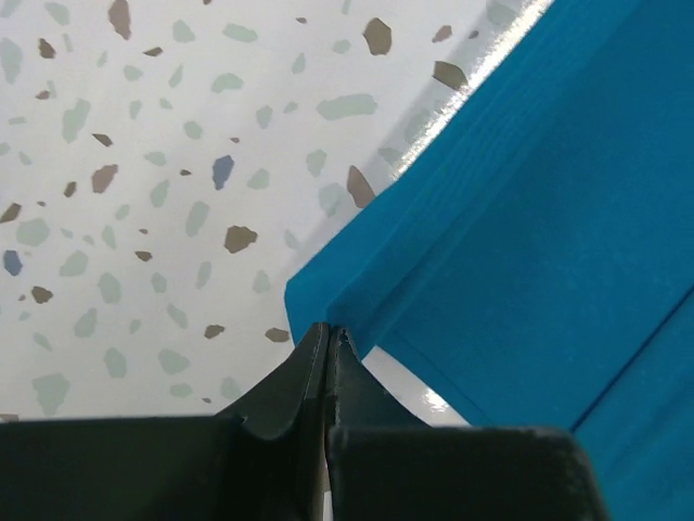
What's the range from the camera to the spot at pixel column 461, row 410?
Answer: 0.231 meters.
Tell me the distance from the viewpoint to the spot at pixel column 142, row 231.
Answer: 0.244 meters.
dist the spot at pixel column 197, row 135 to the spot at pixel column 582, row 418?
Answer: 0.262 meters.
